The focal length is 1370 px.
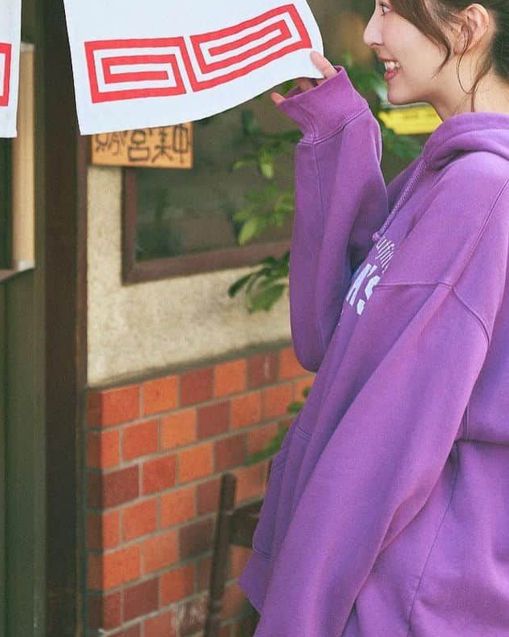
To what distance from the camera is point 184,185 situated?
387 centimetres

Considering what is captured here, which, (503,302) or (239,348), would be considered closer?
(503,302)

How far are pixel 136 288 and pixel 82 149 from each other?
441 millimetres

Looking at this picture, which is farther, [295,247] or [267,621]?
[295,247]

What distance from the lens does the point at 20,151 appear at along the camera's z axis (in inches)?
133

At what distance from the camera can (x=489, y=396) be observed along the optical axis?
2262mm

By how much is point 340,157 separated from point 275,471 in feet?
2.01

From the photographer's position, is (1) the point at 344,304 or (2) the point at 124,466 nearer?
(1) the point at 344,304

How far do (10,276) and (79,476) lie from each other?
54cm

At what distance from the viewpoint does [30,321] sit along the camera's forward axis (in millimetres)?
3506

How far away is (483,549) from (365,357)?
37cm

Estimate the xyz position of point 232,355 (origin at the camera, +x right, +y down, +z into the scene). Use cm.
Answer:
(-6, 11, 404)

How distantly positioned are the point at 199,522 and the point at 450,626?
168 centimetres

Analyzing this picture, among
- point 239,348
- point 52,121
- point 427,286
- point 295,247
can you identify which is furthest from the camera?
point 239,348

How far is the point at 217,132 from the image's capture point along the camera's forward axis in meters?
3.99

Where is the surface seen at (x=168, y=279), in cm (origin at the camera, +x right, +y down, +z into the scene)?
(-24, -11, 377)

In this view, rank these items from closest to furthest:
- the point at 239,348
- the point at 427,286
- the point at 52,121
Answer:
the point at 427,286, the point at 52,121, the point at 239,348

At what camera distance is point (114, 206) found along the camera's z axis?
11.7ft

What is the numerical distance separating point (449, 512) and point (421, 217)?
0.49 metres

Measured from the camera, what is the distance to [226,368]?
396 cm

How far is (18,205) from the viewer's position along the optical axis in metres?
3.41

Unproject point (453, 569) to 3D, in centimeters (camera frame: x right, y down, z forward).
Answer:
(32, 41, 225)

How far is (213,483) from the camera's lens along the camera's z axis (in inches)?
155
